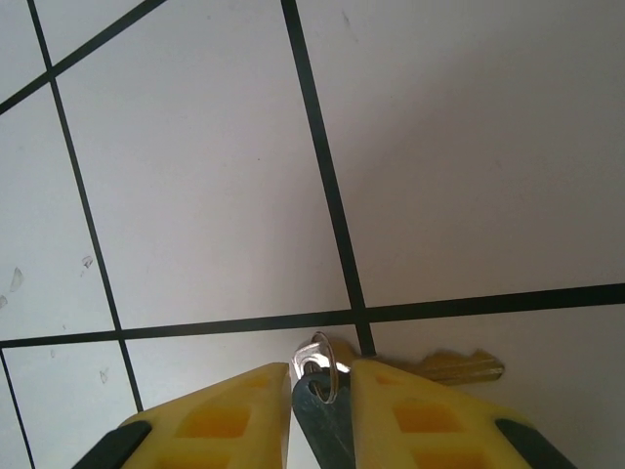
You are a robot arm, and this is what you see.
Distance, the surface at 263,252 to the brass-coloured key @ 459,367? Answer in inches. My estimate is 2.3 inches.
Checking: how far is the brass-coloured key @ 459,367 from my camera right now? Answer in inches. Around 3.5 inches.
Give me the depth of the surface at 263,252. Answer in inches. It's 4.3 inches away.
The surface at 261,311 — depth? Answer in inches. It's roughly 4.5 inches from the lens.
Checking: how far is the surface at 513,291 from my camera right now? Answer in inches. Close to 3.2 inches.
